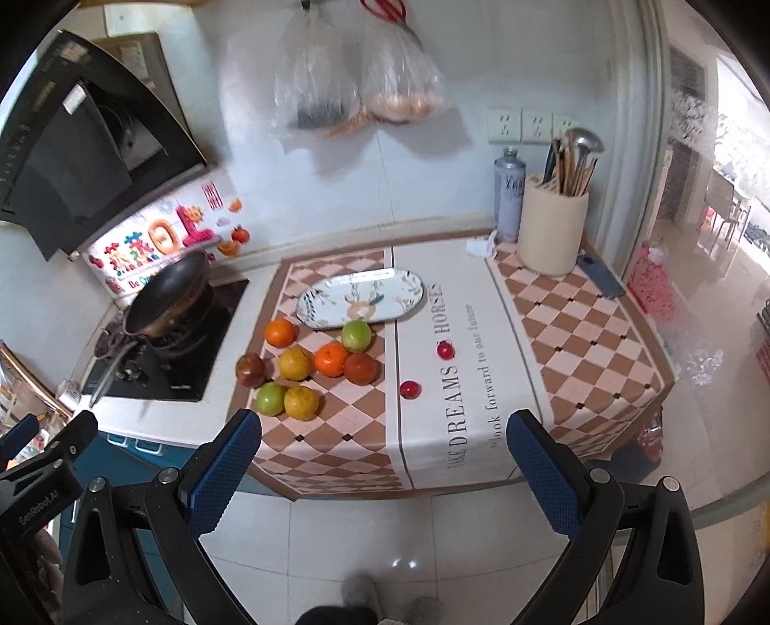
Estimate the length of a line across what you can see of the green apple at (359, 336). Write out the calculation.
Actual span ≈ 5.6 cm
Opposite edges: (341, 333), (371, 338)
Span in the image = √((371 - 341)² + (338 - 333)²) = 30 px
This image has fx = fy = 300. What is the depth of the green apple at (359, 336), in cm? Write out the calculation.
Distance = focal length × actual span / span in the image = 300 × 5.6 / 30 = 56.0 cm
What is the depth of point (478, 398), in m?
0.461
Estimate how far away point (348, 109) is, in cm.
49.2
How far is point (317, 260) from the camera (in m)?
0.809
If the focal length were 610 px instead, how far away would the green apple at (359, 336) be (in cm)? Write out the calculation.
Distance = focal length × actual span / span in the image = 610 × 5.6 / 30 = 113.9 cm
